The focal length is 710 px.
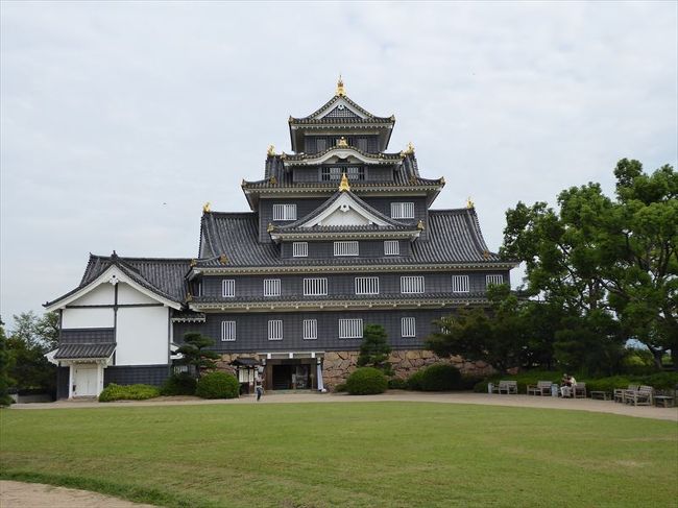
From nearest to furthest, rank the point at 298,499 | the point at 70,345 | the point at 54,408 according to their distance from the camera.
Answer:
1. the point at 298,499
2. the point at 54,408
3. the point at 70,345

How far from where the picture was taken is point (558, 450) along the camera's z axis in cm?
1600

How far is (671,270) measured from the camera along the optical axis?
101 ft

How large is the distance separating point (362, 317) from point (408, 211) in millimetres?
8592

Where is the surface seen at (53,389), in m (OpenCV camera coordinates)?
(-18.27, 8.69, 45.47)

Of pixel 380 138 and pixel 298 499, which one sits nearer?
pixel 298 499

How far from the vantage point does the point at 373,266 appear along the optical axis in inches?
1738

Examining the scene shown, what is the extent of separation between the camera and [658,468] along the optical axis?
45.6 ft

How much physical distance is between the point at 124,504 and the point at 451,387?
98.8 ft

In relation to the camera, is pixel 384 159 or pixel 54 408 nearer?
pixel 54 408

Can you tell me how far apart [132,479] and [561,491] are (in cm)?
794

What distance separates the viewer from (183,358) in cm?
4066

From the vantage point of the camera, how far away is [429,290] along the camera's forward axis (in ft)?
148

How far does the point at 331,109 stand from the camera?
49.9 meters

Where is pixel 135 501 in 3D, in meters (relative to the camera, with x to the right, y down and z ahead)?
(-3.62, 4.38, 12.59)

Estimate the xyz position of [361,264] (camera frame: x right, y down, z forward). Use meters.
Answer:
(1.40, 0.65, 44.22)

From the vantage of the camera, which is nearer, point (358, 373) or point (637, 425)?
point (637, 425)

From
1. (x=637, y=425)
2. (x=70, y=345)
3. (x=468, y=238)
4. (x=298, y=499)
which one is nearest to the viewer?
(x=298, y=499)

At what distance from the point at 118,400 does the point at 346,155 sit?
2174cm

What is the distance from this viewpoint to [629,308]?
28.6 metres

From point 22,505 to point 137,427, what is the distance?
8803 mm

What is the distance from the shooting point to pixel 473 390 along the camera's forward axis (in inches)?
1578

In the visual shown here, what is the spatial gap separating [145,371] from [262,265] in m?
9.31
